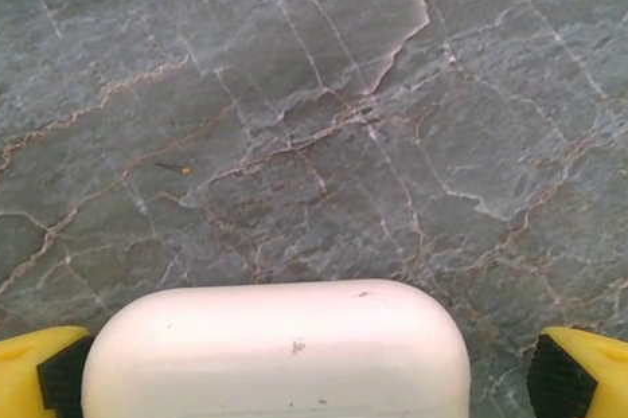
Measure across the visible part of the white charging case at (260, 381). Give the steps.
Actual size: about 5.7 cm
Edge pixels: (84, 381), (468, 381)
Size in the image = 468 - 84 = 384 px
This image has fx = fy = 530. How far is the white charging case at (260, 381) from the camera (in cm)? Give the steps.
Depth = focal length * actual size / size in the image = 530 * 5.7 / 384 = 7.9 cm
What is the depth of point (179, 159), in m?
0.09
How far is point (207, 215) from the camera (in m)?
0.09
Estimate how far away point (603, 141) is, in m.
0.09
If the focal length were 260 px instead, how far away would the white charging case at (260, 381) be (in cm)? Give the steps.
Depth = focal length * actual size / size in the image = 260 * 5.7 / 384 = 3.9 cm
